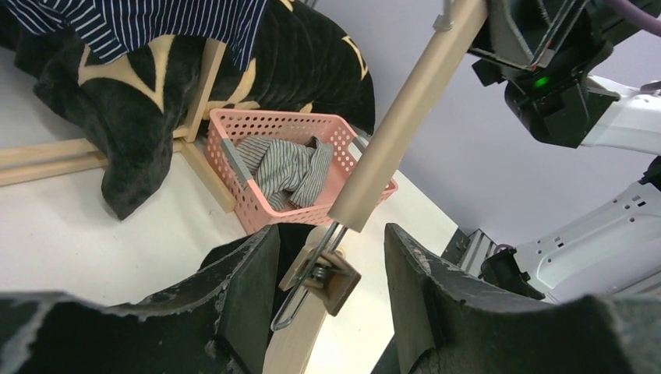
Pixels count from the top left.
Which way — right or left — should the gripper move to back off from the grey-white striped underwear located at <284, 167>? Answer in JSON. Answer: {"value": "right"}
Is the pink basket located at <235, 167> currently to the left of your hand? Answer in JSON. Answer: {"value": true}
